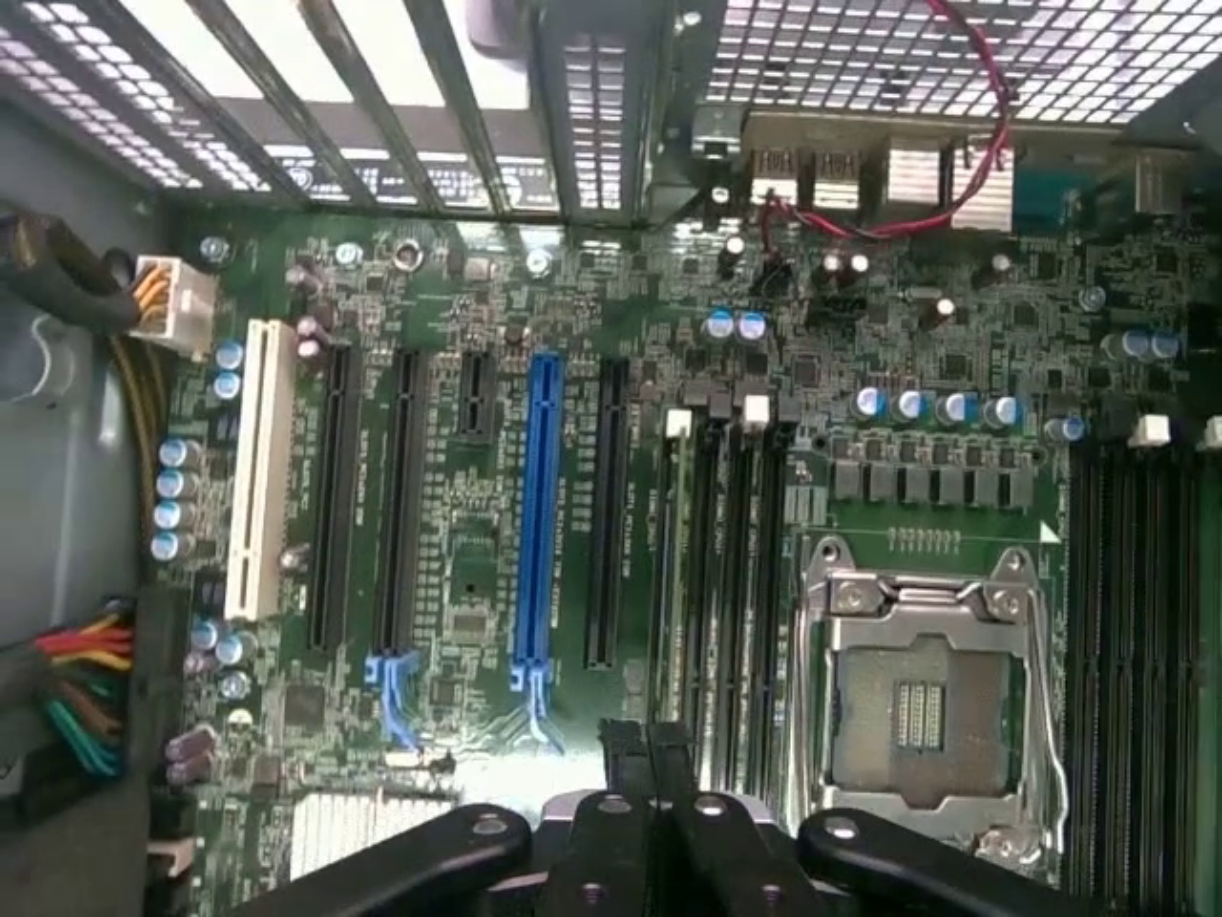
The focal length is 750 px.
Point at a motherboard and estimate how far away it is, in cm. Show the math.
Position in the image: (516, 488)
Endpoints: (164, 562), (1064, 573)
Size in pixels = √((1064 - 164)² + (573 - 562)²) = 900 px
Real size ≈ 27.0 cm
Distance from the camera = focal length × real size / size in pixels = 750 × 27.0 / 900 = 22.5 cm
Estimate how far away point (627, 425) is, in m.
0.227
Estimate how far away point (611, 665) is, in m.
0.221
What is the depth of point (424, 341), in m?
0.229
